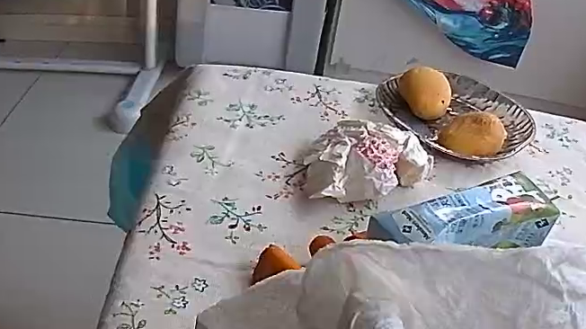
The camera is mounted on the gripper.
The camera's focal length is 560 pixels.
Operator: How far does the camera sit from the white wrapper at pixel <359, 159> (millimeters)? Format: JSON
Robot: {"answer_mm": 395}
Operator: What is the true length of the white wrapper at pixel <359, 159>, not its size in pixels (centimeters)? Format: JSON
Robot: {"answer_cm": 9.9}
